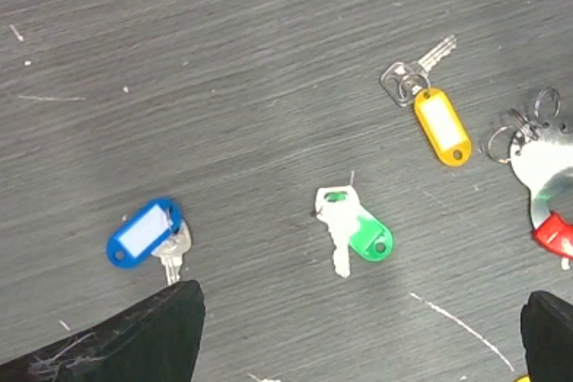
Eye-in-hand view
Is the gripper to the right or left of the yellow-tagged key at pixel (x=435, y=111) in the image? Return JSON.
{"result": "left"}
Which side of the image should the blue-tagged key at pixel (x=156, y=220) move toward to become horizontally centred? Return JSON.
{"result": "right"}
Assuming the yellow-tagged key at pixel (x=435, y=111) stays put, should the blue-tagged key at pixel (x=156, y=220) be carried down or up in the picture to reach it? Return JSON.
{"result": "up"}
